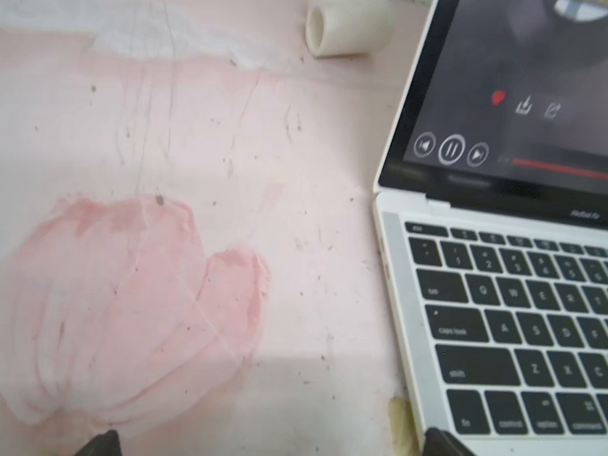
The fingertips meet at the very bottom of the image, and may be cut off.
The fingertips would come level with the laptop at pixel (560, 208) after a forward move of 14.3 cm.
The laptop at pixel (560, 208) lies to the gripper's right.
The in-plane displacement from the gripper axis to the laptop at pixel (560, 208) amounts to 18.7 cm right and 2.2 cm up.
